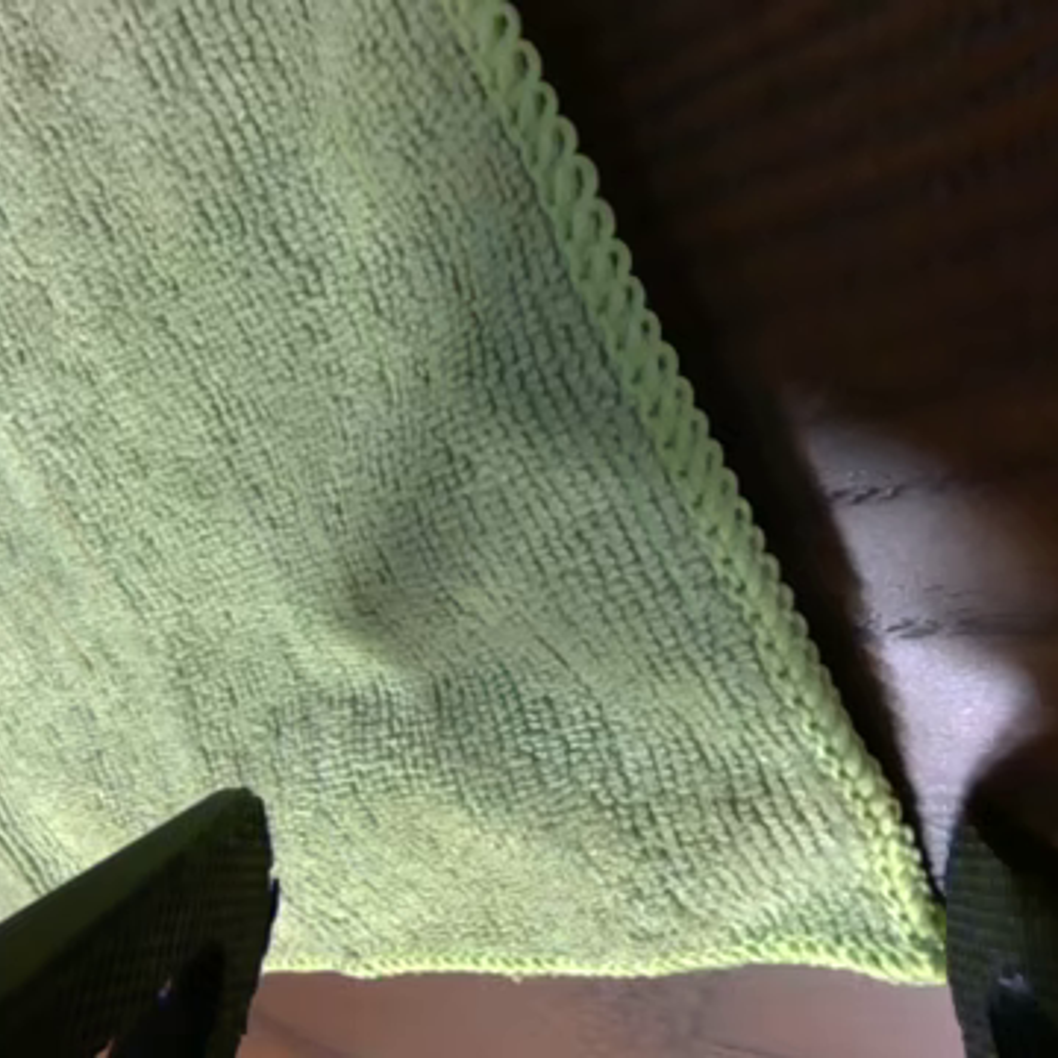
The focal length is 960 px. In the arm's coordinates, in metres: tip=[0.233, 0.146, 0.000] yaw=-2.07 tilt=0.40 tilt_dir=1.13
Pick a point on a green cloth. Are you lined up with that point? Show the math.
Green cloth: pixel (210, 486)
Where the gripper would land: (637, 819)
Gap right in the image ≈ -0.056 m
Gap up in the image ≈ 0.028 m
Image right, in the arm's axes = (cos(yaw), sin(yaw)) = (cos(-2.07), sin(-2.07)) = (-0.479, -0.878)
Image up, in the arm's axes = (-sin(yaw), cos(yaw)) = (0.878, -0.479)
Move = gap right × image right + gap up × image up = -0.056 × (-0.479, -0.878) + 0.028 × (0.878, -0.479) = (0.051, 0.036) m
New position = tip + move = (0.233, 0.146) + (0.051, 0.036) = (0.284, 0.182) m
Distance to move = √(0.051² + 0.036²) = 0.062 m
Lined up (within 0.02 m)? 0.062 ≥ 0.02, so no
